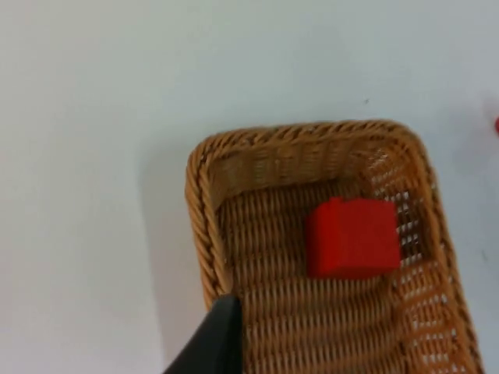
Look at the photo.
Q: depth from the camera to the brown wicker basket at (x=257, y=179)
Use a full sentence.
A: The brown wicker basket at (x=257, y=179) appears at a camera distance of 37cm.
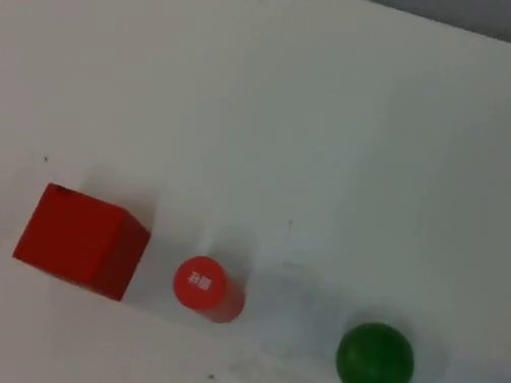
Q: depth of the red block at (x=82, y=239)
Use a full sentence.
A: The red block at (x=82, y=239) appears at a camera distance of 35cm.
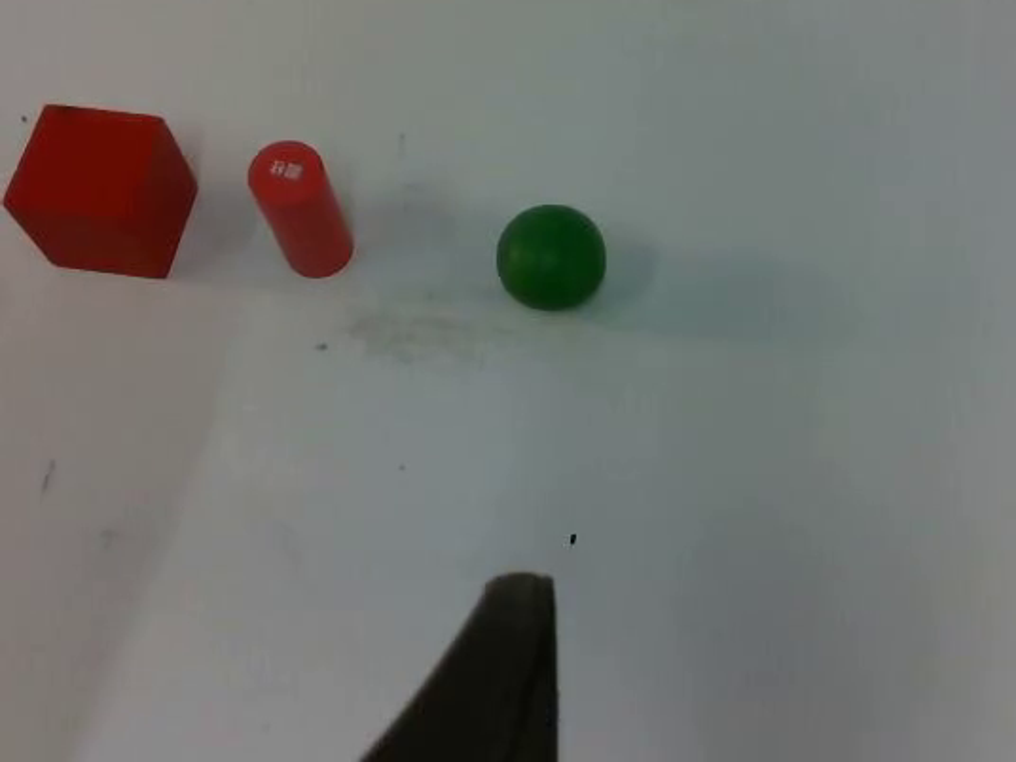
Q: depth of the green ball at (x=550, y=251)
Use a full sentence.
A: The green ball at (x=550, y=251) appears at a camera distance of 45cm.
